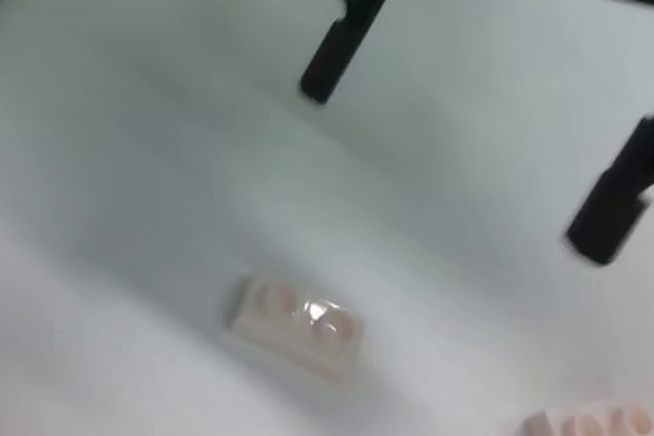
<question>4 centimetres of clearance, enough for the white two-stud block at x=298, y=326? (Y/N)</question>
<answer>Y</answer>
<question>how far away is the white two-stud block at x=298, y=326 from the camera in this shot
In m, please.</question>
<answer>Roughly 0.276 metres.</answer>
